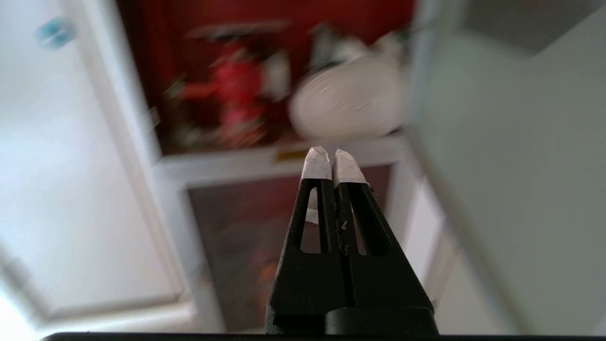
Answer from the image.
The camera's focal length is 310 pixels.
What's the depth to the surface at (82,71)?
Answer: Somewhere near 78 cm.
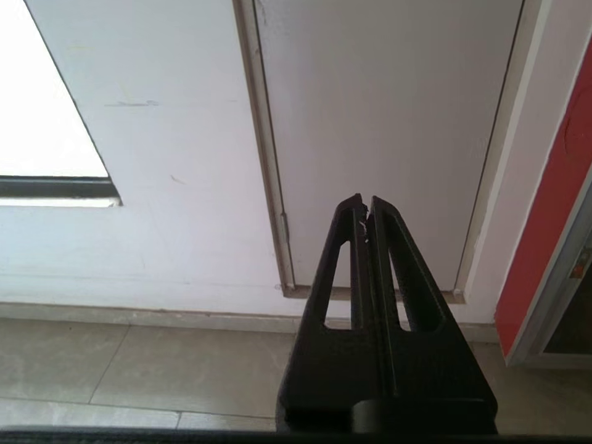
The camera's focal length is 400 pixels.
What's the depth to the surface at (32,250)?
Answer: Somewhere near 134 cm.
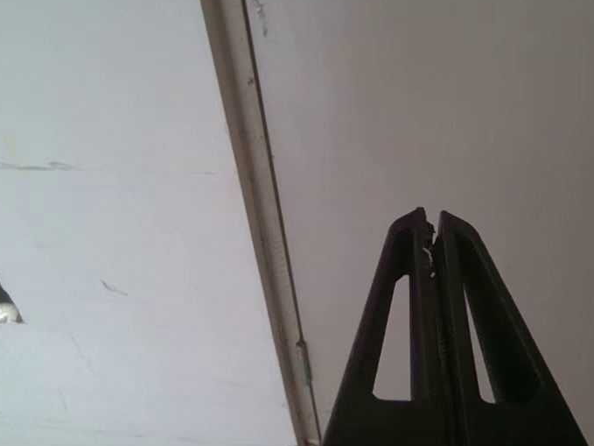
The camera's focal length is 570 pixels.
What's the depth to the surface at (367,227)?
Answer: Somewhere near 73 cm.
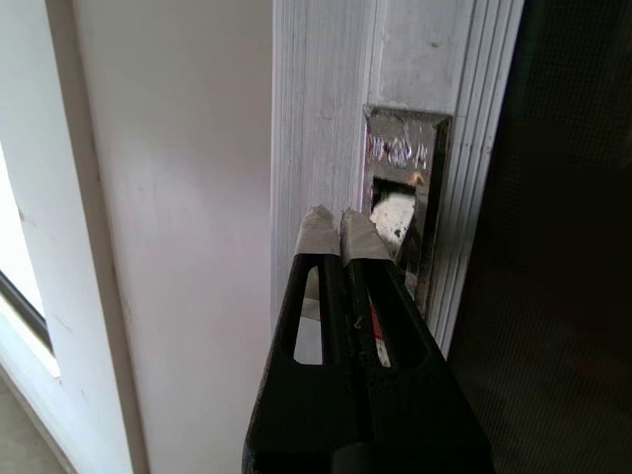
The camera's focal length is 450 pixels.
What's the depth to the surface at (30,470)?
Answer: Somewhere near 159 cm.
